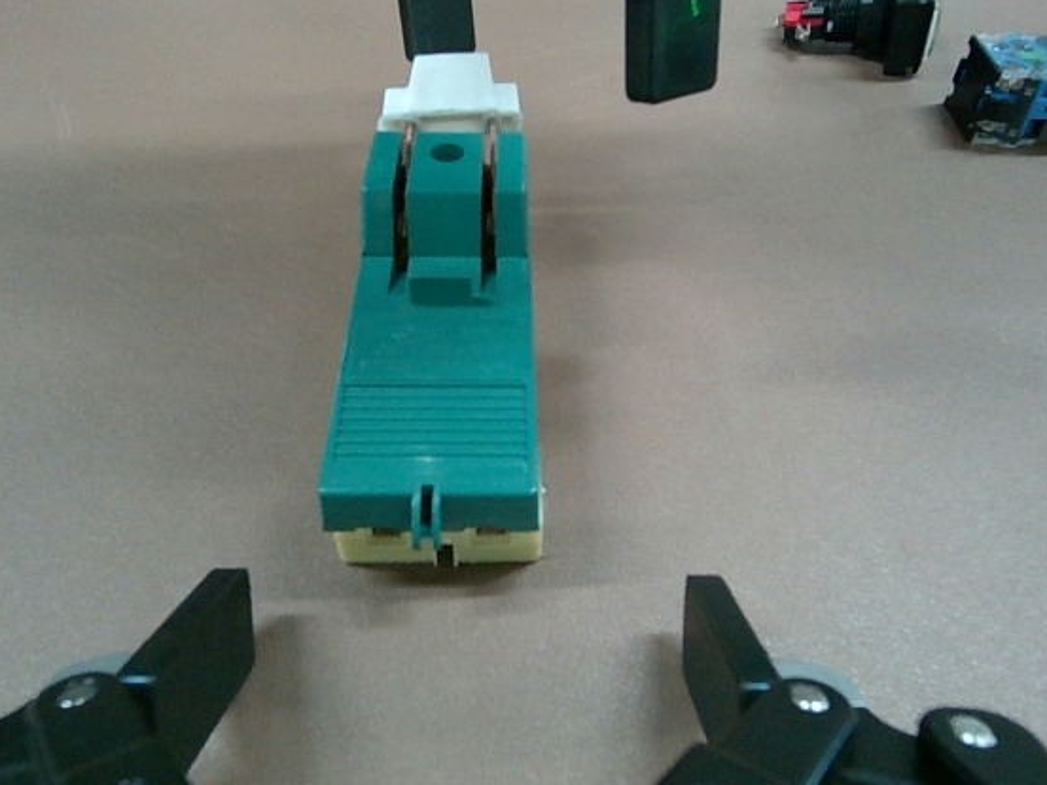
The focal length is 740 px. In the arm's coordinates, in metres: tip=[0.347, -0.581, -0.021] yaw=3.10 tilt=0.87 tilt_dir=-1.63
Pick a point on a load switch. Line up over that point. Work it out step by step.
Load switch: pixel (438, 388)
Spot straight below the gripper: (469, 616)
Offset right in the picture ≈ -0.006 m
Offset up in the picture ≈ 0.033 m
Picture right, in the arm's axes = (cos(yaw), sin(yaw)) = (cos(3.10), sin(3.10)) = (-0.999, 0.042)
Picture up, in the arm's axes = (-sin(yaw), cos(yaw)) = (-0.042, -0.999)
Move = offset right × picture right + offset up × picture up = -0.006 × (-0.999, 0.042) + 0.033 × (-0.042, -0.999) = (0.005, -0.033) m
Target = tip + move = (0.347, -0.581) + (0.005, -0.033) = (0.352, -0.614) m
Length of the move = √(0.005² + (-0.033)²) = 0.033 m
Lined up to begin with (within 0.02 m)? 0.033 ≥ 0.02, so no
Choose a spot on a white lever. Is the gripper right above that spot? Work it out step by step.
White lever: pixel (449, 87)
Spot straight below the gripper: (469, 616)
Offset right in the picture ≈ -0.008 m
Offset up in the picture ≈ 0.125 m
Picture right, in the arm's axes = (cos(yaw), sin(yaw)) = (cos(3.10), sin(3.10)) = (-0.999, 0.042)
Picture up, in the arm's axes = (-sin(yaw), cos(yaw)) = (-0.042, -0.999)
Move = offset right × picture right + offset up × picture up = -0.008 × (-0.999, 0.042) + 0.125 × (-0.042, -0.999) = (0.003, -0.125) m
Target = tip + move = (0.347, -0.581) + (0.003, -0.125) = (0.350, -0.706) m
Length of the move = √(0.003² + (-0.125)²) = 0.125 m
Lined up (within 0.02 m)? 0.125 ≥ 0.02, so no
